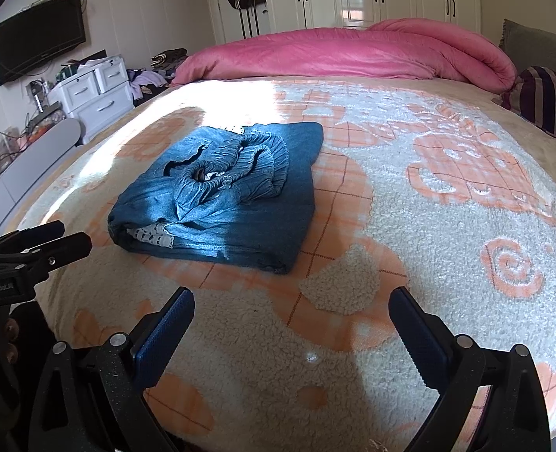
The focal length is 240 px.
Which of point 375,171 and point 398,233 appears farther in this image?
point 375,171

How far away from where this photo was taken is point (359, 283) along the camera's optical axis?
0.158 m

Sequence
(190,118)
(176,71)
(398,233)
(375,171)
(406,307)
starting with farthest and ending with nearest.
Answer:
1. (176,71)
2. (190,118)
3. (375,171)
4. (398,233)
5. (406,307)

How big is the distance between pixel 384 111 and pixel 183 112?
1.550 feet

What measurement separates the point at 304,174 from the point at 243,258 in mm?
108

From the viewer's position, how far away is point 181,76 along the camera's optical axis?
2.890 ft

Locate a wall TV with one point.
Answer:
[40, 38]

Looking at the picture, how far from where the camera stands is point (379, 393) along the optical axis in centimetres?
10.4

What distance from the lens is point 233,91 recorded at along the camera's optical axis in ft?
1.956

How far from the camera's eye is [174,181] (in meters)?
0.199

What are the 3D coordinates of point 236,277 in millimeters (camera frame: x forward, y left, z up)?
(179, 32, -39)

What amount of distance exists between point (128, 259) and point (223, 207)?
11.5cm

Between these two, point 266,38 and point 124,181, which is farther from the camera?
point 266,38

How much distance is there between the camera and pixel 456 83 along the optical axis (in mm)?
685

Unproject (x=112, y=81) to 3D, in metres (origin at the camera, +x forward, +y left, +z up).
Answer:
(1.139, 1.160, 0.981)

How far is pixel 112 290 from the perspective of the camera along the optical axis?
18.4 centimetres

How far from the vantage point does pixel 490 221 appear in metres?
0.170

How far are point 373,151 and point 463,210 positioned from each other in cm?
14.2
